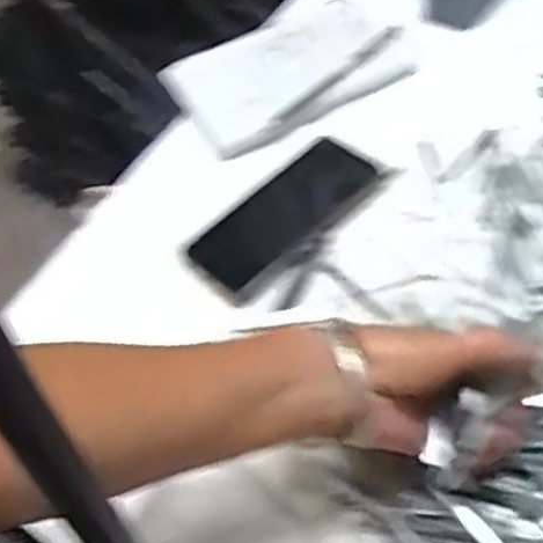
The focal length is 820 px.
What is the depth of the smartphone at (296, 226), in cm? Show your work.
Edges: (208, 280), (363, 156)
Real size across the line of sight ≈ 15.2 cm
Apparent size = sqrt((363 - 208)^2 + (280 - 156)^2) = 198 px
Distance from the camera = focal length * real size / apparent size = 820 * 15.2 / 198 = 62.9 cm
